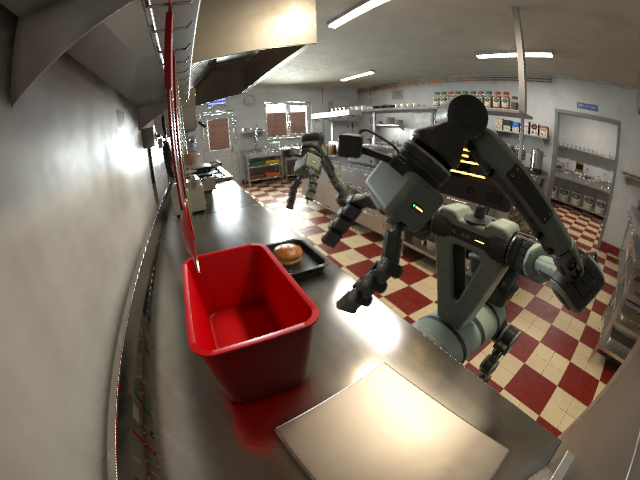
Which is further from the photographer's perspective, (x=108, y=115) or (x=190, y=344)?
(x=108, y=115)

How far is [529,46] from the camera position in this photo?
78.16 inches

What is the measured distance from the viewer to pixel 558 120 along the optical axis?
2909 mm

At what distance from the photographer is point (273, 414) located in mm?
404

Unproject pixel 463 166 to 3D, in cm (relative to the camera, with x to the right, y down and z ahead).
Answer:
(40.0, -20.5, 65.2)

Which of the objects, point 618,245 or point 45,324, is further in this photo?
point 618,245

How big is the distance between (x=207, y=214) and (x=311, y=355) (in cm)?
126.1

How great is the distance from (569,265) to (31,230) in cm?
72.8

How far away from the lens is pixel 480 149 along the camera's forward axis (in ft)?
0.79

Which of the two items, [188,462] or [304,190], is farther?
[304,190]

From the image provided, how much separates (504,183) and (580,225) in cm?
614.7

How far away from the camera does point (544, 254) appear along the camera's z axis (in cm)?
49.9

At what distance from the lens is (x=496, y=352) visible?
926mm

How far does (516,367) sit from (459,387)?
1456mm

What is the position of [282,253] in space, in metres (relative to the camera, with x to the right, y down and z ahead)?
(-0.127, 0.046, 0.899)

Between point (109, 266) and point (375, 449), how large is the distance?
677 mm

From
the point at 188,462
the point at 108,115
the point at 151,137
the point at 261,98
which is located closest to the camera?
the point at 188,462

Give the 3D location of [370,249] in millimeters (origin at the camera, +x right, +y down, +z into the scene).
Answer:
(583, 110, 3048)

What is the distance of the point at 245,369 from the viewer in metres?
0.38

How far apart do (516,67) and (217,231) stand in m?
5.01

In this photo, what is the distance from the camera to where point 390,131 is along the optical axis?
6.75m

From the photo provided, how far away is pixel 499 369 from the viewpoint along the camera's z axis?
1.32 meters

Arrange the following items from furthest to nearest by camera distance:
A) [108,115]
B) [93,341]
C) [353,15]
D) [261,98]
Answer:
[261,98] > [353,15] > [108,115] > [93,341]
